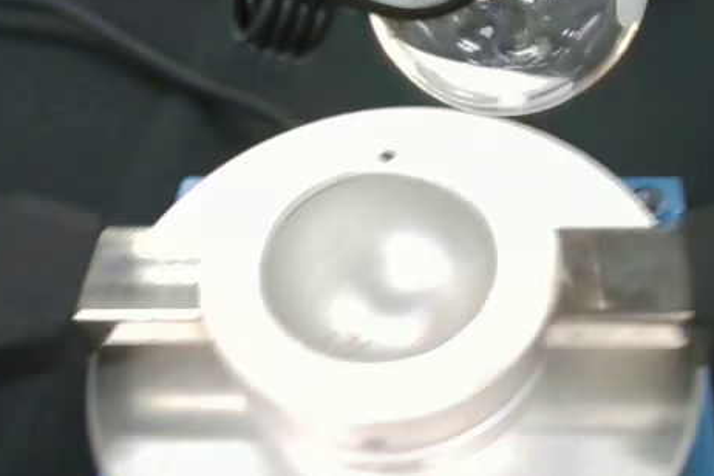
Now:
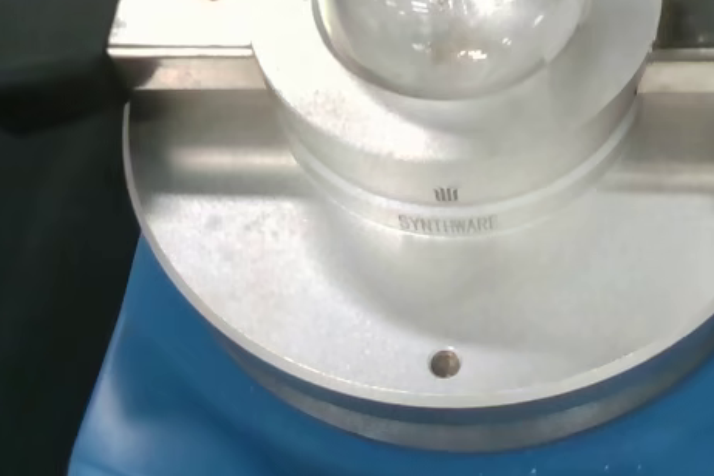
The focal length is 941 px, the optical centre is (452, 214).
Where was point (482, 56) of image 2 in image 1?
[403, 322]
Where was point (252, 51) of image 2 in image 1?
[202, 314]
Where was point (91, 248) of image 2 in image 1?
[61, 465]
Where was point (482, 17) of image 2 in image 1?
[402, 290]
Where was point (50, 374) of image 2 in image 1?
out of view
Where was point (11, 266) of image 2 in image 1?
out of view
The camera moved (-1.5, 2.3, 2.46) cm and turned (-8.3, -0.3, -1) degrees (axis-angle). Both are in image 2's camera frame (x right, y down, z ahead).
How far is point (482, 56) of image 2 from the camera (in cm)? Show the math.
In image 1: (403, 322)
Lens distortion: small
Without the rotation = (403, 322) rotated by (8.3, 0.3, 1) degrees = (408, 184)
Parallax in y = 184 − 56 = 128 px
Pixels from centre = 184 − 214 = -30 px
Depth = (focal length × move down − pixels from centre × move ahead) / parallax = (941 × 2.3 − (-30) × 2.46) / 128 = (2164.3 − (-73.8)) / 128 = 2238.1 / 128 = 17.5 cm
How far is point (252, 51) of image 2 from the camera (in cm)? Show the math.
In image 1: (202, 314)
Lens distortion: small
Without the rotation = (202, 314) rotated by (8.3, 0.3, 1) degrees = (208, 173)
Parallax in y = 173 − 51 = 122 px
Pixels from centre = 173 − 214 = -41 px
Depth = (focal length × move down − pixels from centre × move ahead) / parallax = (941 × 2.3 − (-41) × 2.46) / 122 = (2164.3 − (-100.86)) / 122 = 2265.16 / 122 = 18.6 cm
